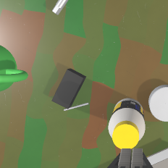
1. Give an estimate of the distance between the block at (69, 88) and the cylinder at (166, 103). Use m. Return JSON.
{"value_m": 0.142}
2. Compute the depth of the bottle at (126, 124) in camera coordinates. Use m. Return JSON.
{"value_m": 0.246}
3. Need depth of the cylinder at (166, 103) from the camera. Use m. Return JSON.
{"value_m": 0.310}
